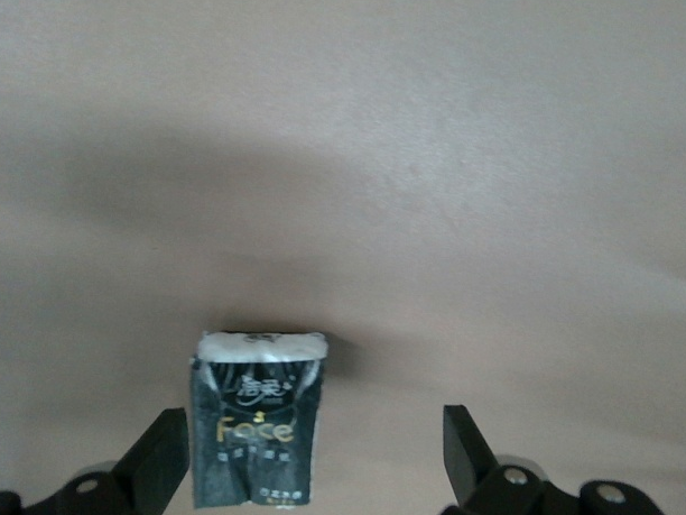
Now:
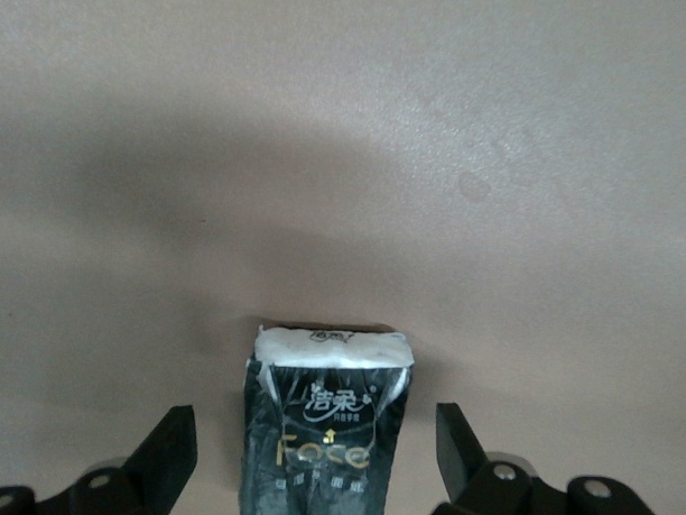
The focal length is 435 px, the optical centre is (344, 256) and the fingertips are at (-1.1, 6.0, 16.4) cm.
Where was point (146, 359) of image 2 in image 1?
[114, 358]
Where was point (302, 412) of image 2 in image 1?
[235, 398]
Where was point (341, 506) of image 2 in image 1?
[273, 474]
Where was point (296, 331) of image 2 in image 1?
[234, 334]
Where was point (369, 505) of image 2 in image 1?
[296, 472]
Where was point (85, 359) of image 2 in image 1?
[63, 361]
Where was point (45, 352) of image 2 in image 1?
[28, 357]
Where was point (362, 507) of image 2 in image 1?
[291, 474]
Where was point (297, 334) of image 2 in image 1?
[234, 337]
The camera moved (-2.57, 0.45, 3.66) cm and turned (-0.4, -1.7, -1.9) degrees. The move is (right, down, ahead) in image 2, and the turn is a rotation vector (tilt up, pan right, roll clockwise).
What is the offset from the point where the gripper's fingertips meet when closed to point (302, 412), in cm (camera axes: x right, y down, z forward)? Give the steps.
Match in image 1: (235, 398)
Lens distortion: small
With the camera's turn undone = (235, 398) rotated by (0.4, 1.7, 1.9) degrees = (244, 390)
Shift in x = 244 - 302 = -58 px
Pixels from centre = 244 - 344 = -100 px
Depth = (focal length · move right - pixels from centre · move ahead) / shift = (435 · (-2.57) - (-100) · 3.66) / (-58) = (-1117.95 - (-366)) / (-58) = -751.95 / (-58) = 13.0 cm
Right of the camera = (x - centre x) · depth / focal length = (302 - 344) · 13.0 / 435 = -1.3 cm
Down from the camera = (y - centre y) · depth / focal length = (412 - 256) · 13.0 / 435 = 4.7 cm
Offset = (right, down, depth) - fingertips = (-1.3, 4.7, 13.0) - (-1.1, 6.0, 16.4) = (-0.2, -1.3, -3.4) cm
Between the fingers? maybe
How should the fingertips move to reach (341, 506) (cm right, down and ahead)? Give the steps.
Match in image 1: (273, 474)
Lens distortion: small
With the camera's turn undone = (273, 474) rotated by (0.4, 1.7, 1.9) degrees = (279, 467)
Shift in x = 279 - 341 = -62 px
Pixels from centre = 279 - 344 = -65 px
Depth = (focal length · move right - pixels from centre · move ahead) / shift = (435 · (-2.57) - (-65) · 3.66) / (-62) = (-1117.95 - (-237.9)) / (-62) = -880.05 / (-62) = 14.2 cm
Right of the camera = (x - centre x) · depth / focal length = (341 - 344) · 14.2 / 435 = -0.1 cm
Down from the camera = (y - centre y) · depth / focal length = (506 - 256) · 14.2 / 435 = 8.2 cm
Offset = (right, down, depth) - fingertips = (-0.1, 8.2, 14.2) - (-1.1, 6.0, 16.4) = (1.0, 2.2, -2.2) cm
Between the fingers? no
